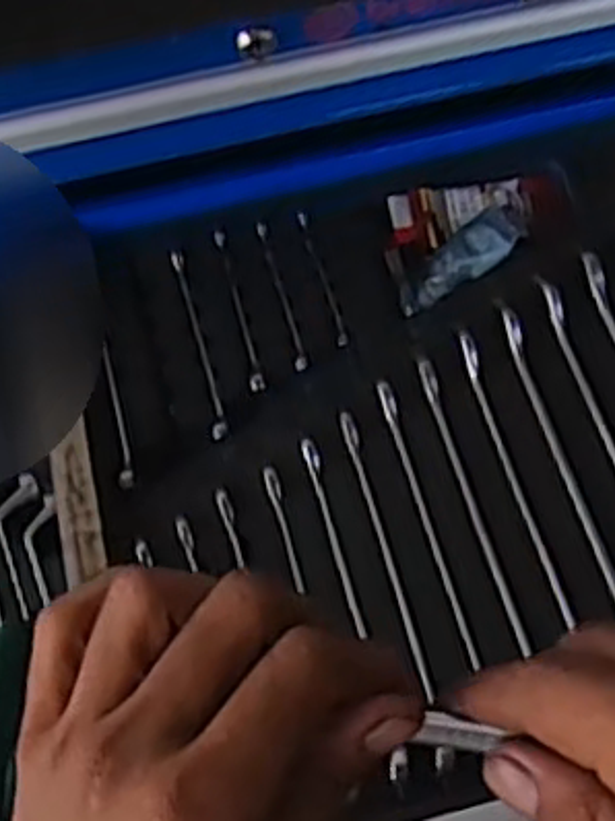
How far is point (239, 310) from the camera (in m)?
0.681
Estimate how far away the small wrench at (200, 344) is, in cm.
67.6
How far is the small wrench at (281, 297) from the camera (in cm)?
69.1
